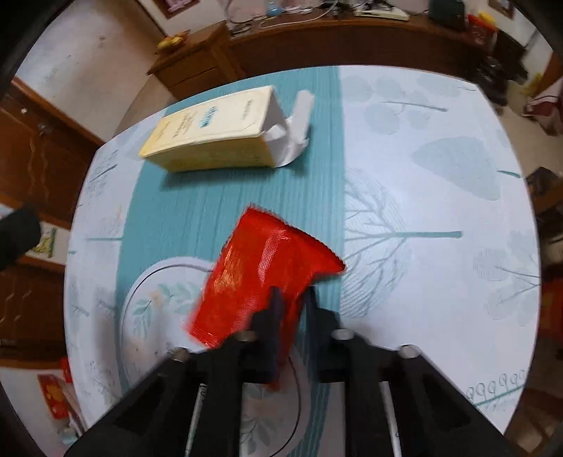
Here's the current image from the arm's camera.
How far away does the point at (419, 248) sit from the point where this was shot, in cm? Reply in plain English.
The camera is 15.3cm from the point at (419, 248).
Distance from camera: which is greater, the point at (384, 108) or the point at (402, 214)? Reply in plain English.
The point at (384, 108), I'd say.
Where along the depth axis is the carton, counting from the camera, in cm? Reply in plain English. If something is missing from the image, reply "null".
I'd estimate 16.3cm.
